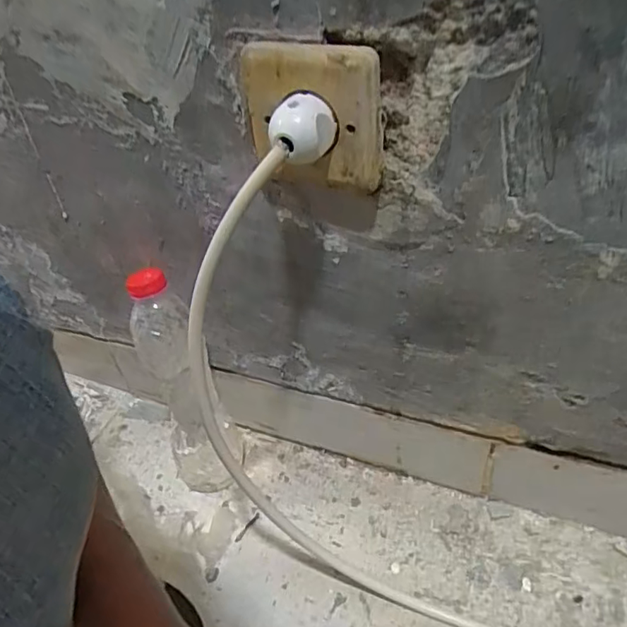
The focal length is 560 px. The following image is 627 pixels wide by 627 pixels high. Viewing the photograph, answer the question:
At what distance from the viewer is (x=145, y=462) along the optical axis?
578 mm

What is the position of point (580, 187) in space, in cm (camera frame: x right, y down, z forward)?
(13.9, -6.5, 29.1)

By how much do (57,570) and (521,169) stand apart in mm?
273

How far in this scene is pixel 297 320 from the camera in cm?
44.6

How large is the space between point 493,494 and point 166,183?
390mm

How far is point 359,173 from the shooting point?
0.322 m

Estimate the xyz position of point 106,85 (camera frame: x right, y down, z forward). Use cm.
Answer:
(-13.7, -15.1, 37.1)

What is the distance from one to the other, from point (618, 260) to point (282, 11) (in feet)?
0.736

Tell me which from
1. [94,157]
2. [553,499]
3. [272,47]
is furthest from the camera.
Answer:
[553,499]

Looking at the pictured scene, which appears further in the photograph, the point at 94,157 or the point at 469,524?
the point at 469,524

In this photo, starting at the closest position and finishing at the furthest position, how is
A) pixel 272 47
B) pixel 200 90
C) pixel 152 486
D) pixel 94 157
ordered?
pixel 272 47
pixel 200 90
pixel 94 157
pixel 152 486

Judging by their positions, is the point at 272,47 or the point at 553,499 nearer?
the point at 272,47

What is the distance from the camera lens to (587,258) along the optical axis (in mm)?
313

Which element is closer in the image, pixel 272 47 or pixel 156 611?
pixel 156 611

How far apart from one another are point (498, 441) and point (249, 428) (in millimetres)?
259

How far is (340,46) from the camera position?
282 mm

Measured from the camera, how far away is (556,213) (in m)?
0.303

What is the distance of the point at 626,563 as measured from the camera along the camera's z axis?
0.462 metres

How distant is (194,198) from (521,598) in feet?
1.328

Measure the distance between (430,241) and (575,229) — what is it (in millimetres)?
81

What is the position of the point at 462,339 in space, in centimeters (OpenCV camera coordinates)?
(10.4, 1.9, 39.3)

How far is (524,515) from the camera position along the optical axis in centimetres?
50.3

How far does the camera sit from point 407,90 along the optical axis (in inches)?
11.76
